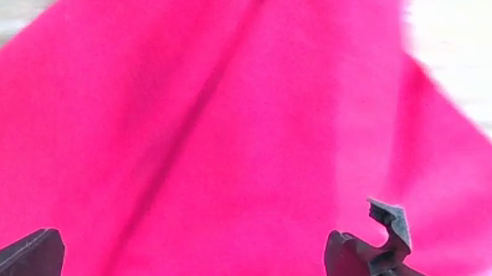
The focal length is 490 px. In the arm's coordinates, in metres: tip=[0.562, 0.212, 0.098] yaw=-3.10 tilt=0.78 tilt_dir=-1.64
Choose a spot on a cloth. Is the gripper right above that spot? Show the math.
Cloth: pixel (204, 112)
Spot straight below the gripper: (175, 208)
Offset right in the image ≈ 0.013 m
Offset up in the image ≈ 0.044 m
Image right, in the arm's axes = (cos(yaw), sin(yaw)) = (cos(-3.10), sin(-3.10)) = (-0.999, -0.042)
Image up, in the arm's axes = (-sin(yaw), cos(yaw)) = (0.042, -0.999)
Move = offset right × image right + offset up × image up = 0.013 × (-0.999, -0.042) + 0.044 × (0.042, -0.999) = (-0.011, -0.045) m
New position = tip + move = (0.562, 0.212) + (-0.011, -0.045) = (0.551, 0.167) m
Distance to move = √((-0.011)² + (-0.045)²) = 0.046 m
Lined up (within 0.02 m)? 0.046 ≥ 0.02, so no
